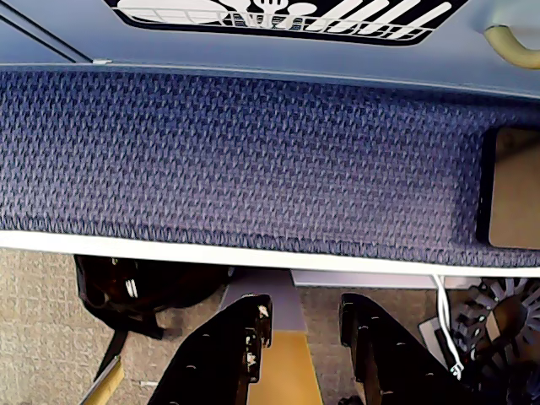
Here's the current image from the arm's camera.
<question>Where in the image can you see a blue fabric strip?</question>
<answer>(253, 152)</answer>
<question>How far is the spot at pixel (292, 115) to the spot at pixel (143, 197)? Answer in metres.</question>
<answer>About 0.082 m.</answer>
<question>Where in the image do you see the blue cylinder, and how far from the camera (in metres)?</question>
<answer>No blue cylinder in view.</answer>
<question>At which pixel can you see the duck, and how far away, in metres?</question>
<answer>No duck in this image.</answer>
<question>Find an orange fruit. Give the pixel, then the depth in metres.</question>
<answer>Not visible.</answer>
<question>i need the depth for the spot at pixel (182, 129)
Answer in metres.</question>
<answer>About 0.262 m.</answer>
